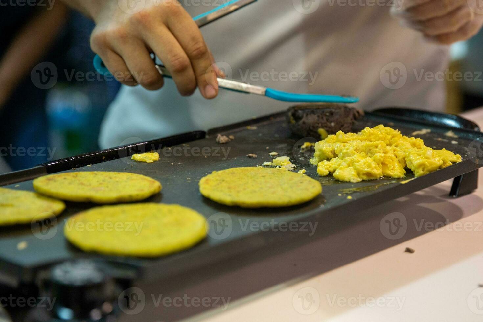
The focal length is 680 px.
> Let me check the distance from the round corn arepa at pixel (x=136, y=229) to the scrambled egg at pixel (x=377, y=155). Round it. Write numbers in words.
twenty-four centimetres
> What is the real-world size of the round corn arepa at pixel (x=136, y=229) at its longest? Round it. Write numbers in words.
eleven centimetres
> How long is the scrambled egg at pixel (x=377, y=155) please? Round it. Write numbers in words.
thirteen centimetres
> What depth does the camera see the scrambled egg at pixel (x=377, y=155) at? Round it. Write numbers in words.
sixty-two centimetres
